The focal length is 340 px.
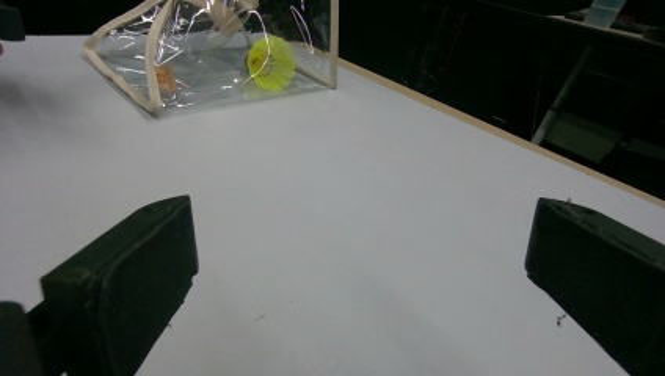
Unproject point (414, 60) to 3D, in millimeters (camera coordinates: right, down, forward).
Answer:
(457, -702, 1854)

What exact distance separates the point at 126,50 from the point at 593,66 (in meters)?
1.589

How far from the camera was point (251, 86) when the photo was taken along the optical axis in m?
0.433

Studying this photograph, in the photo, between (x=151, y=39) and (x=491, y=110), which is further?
(x=491, y=110)

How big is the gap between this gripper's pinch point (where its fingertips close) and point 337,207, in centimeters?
15.3

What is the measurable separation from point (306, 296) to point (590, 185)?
336mm

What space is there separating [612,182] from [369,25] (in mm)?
1527

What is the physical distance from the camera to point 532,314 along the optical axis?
0.688 ft

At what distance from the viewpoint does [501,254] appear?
0.250 meters

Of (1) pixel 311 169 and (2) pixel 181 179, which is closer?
(2) pixel 181 179

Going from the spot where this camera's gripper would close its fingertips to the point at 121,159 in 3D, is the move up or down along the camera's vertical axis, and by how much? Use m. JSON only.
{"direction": "up", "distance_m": 0.032}

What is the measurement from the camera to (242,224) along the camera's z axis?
0.232 m

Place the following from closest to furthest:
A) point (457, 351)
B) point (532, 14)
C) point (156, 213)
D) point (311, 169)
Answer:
point (156, 213), point (457, 351), point (311, 169), point (532, 14)

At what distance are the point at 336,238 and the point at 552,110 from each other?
158.3cm

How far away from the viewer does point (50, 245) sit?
0.636ft

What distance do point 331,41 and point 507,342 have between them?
0.392 metres

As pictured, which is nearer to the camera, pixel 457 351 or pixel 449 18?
pixel 457 351

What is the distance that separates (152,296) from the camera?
0.068 metres

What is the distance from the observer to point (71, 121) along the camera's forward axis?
303 millimetres

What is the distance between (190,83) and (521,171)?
1.273 feet

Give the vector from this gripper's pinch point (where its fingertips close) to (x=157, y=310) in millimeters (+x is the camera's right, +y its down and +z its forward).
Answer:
(-45, 17, -43)

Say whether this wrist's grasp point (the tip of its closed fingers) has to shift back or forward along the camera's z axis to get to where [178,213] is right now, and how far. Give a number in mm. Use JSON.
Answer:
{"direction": "back", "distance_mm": 35}

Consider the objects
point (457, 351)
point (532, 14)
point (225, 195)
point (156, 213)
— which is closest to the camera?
point (156, 213)

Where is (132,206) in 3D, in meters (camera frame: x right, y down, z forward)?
(-0.135, 0.012, 0.230)

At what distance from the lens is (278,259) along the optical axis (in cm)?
21.3

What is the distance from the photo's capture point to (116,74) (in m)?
0.388

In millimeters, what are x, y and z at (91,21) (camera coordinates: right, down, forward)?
(-818, -573, 1153)
